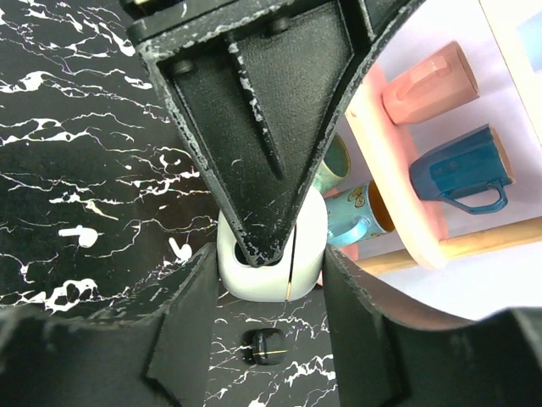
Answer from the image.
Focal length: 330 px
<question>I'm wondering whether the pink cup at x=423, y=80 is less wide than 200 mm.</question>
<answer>yes</answer>
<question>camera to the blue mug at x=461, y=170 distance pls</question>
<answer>418 mm</answer>
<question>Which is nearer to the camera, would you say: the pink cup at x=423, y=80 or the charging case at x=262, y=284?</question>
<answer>the charging case</answer>
